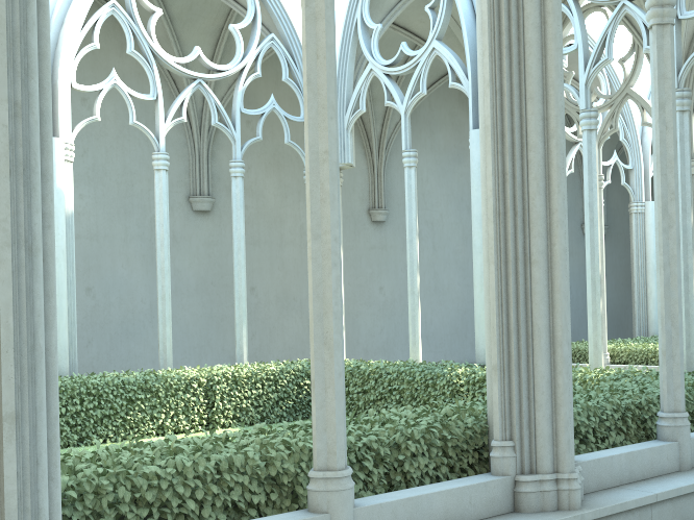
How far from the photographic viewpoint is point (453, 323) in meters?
23.1

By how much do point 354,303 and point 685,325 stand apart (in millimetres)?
11666

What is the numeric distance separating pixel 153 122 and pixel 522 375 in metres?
14.0

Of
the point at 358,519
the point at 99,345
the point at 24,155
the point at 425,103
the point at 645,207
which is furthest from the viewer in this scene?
the point at 425,103

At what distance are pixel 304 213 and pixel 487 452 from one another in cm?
1466

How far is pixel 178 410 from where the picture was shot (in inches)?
495

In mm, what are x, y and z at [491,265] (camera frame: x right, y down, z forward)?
(920, 33, 5846)

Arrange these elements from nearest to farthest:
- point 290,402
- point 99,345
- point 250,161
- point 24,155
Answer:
1. point 24,155
2. point 290,402
3. point 99,345
4. point 250,161

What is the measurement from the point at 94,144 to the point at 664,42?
12744 mm

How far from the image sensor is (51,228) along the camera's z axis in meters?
4.09

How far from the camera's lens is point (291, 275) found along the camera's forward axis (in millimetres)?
20150

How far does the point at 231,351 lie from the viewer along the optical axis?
19139mm

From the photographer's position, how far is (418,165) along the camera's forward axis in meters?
22.7

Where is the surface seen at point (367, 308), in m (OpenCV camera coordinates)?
(0.47, 1.14, 21.39)

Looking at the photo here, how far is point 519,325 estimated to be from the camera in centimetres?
580

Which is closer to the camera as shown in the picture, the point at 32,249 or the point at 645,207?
the point at 32,249

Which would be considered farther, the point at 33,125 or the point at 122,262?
the point at 122,262

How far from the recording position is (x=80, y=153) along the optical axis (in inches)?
689

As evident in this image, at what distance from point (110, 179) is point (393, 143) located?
23.5 feet

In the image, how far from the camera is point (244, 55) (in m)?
14.9

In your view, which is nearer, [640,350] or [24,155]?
[24,155]

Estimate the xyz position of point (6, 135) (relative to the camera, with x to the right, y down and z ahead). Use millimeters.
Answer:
(-1308, -475, 3706)

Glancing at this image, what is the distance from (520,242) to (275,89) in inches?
593
